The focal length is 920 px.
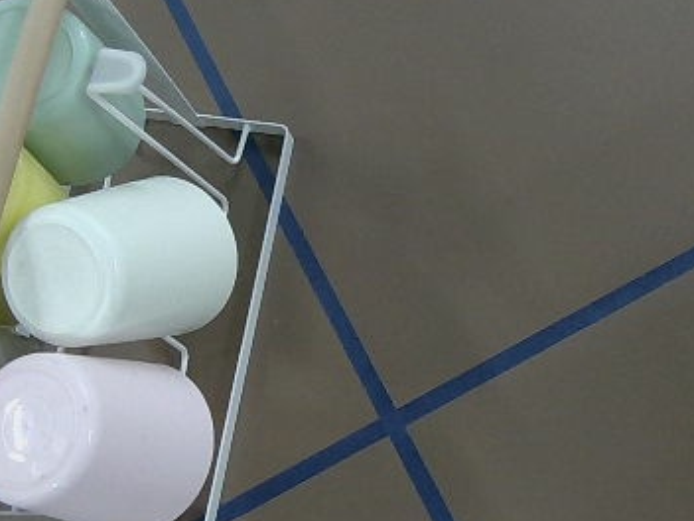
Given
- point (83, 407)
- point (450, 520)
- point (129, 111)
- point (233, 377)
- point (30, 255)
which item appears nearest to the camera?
point (83, 407)

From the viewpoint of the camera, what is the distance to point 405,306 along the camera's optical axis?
0.500 metres

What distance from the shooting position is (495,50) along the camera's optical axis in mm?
530

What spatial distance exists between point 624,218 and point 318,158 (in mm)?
174

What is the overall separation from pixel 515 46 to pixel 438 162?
83 mm

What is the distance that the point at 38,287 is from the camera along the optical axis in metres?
0.367

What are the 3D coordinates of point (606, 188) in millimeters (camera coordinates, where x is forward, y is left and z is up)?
(498, -141, 39)

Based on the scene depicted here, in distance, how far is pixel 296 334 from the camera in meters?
0.507

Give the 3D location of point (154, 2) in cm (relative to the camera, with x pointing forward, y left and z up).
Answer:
(57.8, 12.1, 16.2)

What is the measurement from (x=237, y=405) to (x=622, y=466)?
8.02 inches

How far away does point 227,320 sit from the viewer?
0.514 metres

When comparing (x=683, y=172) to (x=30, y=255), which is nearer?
(x=30, y=255)

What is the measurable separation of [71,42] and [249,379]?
0.204 metres

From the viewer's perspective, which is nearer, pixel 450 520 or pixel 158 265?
pixel 158 265

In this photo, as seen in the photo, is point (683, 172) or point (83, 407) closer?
point (83, 407)

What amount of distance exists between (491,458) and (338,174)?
0.180 meters

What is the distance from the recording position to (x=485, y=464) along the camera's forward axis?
0.472m

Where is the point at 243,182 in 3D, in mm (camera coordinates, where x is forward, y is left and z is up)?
(536, 60, 45)

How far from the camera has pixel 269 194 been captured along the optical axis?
531mm

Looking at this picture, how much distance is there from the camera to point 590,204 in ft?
1.630

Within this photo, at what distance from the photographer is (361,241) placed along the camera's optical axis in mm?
514

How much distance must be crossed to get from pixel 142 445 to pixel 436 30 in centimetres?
30.3

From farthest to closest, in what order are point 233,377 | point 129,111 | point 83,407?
point 233,377 > point 129,111 > point 83,407
